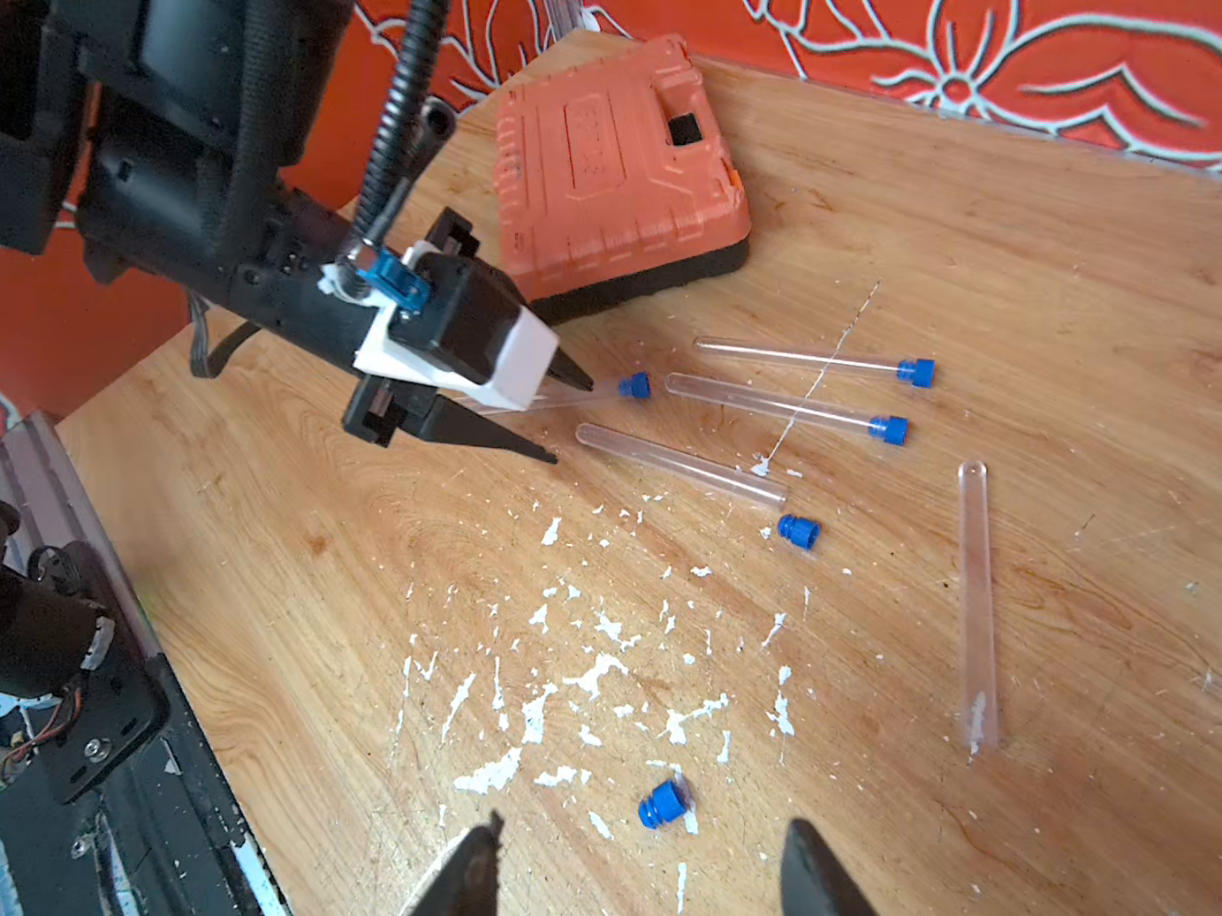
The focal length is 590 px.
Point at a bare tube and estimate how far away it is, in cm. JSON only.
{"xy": [976, 597], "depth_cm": 31.2}
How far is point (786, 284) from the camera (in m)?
0.456
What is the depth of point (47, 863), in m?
0.344
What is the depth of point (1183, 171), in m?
0.433
